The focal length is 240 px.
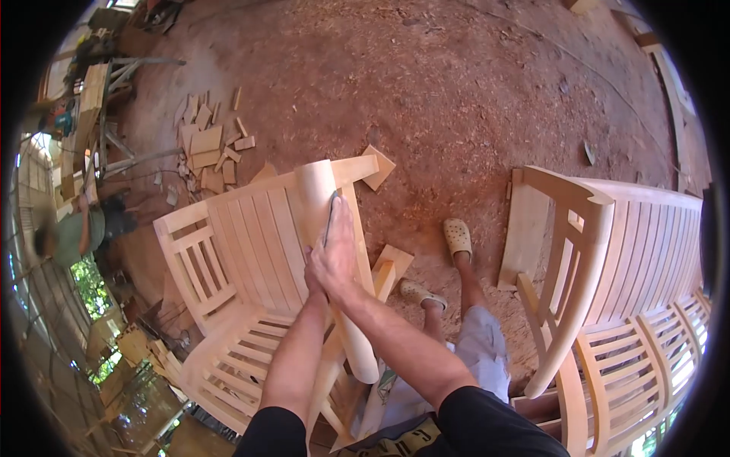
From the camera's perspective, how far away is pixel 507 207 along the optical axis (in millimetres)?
904

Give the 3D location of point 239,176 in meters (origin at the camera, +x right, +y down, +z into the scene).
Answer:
(-0.761, -0.407, 1.298)

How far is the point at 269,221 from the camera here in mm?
815

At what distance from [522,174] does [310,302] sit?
3.223 ft

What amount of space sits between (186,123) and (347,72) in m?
1.209

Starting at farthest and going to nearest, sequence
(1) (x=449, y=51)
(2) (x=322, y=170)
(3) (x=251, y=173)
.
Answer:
1. (3) (x=251, y=173)
2. (1) (x=449, y=51)
3. (2) (x=322, y=170)

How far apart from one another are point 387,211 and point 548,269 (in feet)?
2.491

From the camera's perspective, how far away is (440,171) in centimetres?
95.1

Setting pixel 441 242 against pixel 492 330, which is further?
pixel 441 242

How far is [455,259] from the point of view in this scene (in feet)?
3.340

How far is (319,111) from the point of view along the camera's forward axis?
3.289 ft

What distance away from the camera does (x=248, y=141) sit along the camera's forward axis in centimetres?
115.8

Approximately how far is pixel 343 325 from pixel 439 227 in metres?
0.703

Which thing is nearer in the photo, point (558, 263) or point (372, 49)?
point (558, 263)

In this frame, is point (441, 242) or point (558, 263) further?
point (441, 242)

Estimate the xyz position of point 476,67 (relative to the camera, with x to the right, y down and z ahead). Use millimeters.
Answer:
(502, -752, 716)

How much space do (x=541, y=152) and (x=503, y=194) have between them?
285 millimetres

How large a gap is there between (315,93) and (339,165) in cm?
60.6

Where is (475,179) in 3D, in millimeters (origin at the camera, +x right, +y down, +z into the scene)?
(504, -266, 914)

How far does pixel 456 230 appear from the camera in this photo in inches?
38.99

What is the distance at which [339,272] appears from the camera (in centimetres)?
38.0

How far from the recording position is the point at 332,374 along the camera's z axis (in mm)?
596

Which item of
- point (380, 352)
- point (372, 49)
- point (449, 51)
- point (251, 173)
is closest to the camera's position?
point (380, 352)
